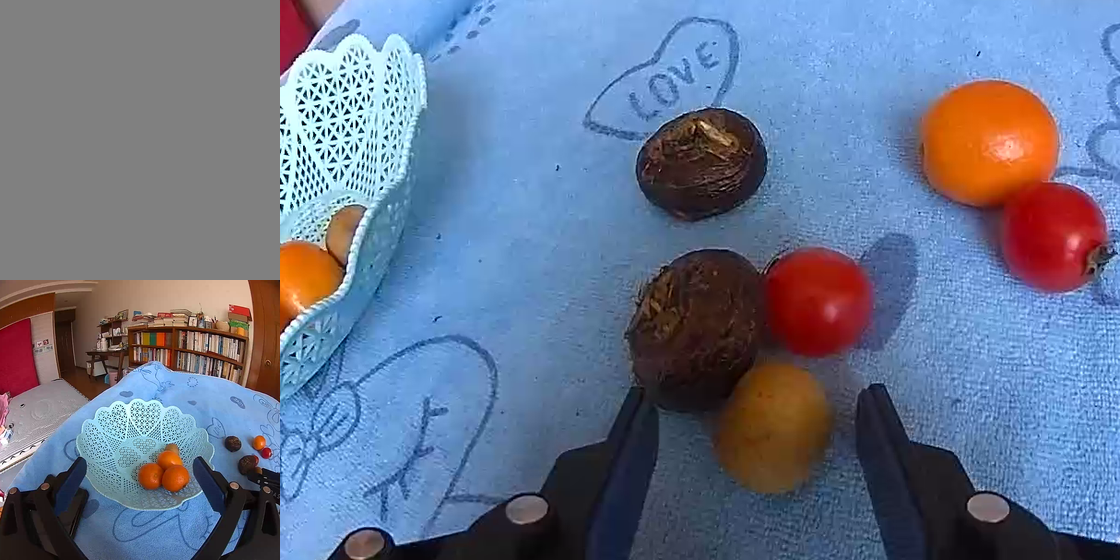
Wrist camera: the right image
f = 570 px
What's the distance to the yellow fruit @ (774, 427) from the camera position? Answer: roughly 11.1 centimeters
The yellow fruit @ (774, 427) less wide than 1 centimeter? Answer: no
